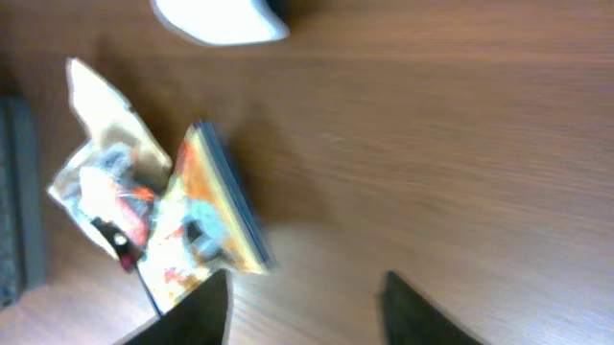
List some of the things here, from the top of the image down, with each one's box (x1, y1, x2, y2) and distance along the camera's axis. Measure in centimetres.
1. white computer mouse: [152, 0, 290, 46], 23.5 cm
2. crumpled plastic wrapper: [48, 58, 272, 313], 26.7 cm
3. colorful snack packet: [47, 58, 172, 260], 34.0 cm
4. gray keyboard: [0, 97, 46, 310], 48.7 cm
5. colorful snack packet: [138, 123, 272, 312], 24.7 cm

